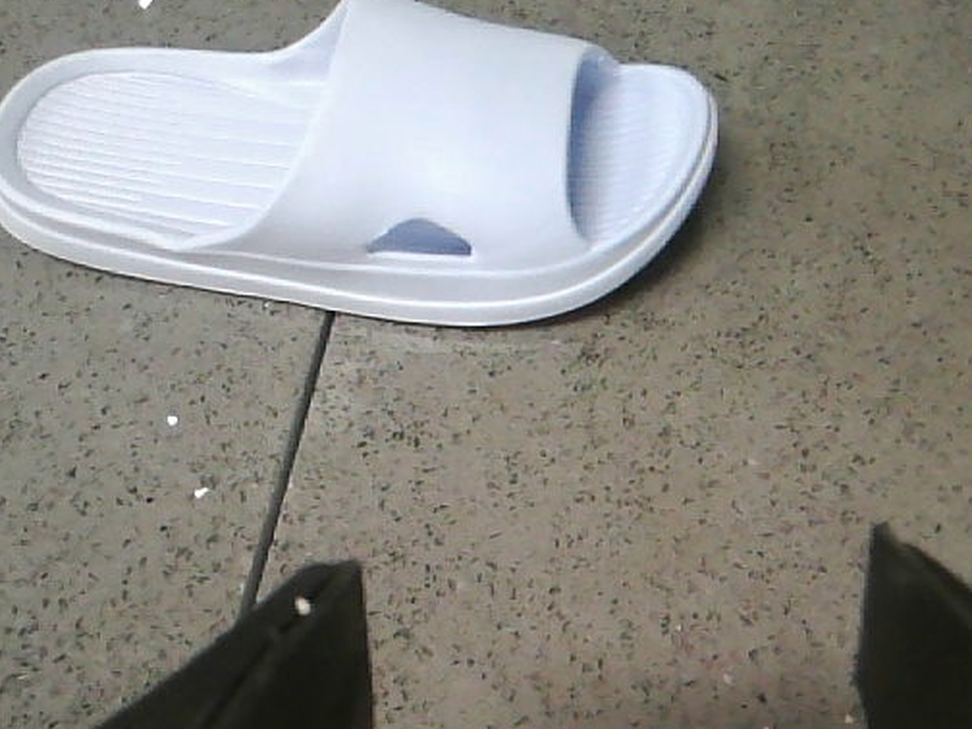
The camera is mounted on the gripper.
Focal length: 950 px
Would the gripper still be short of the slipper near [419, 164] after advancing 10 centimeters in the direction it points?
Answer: yes
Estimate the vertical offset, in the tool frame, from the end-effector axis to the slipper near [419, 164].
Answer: up 2.8 centimeters
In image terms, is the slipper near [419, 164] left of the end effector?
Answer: yes
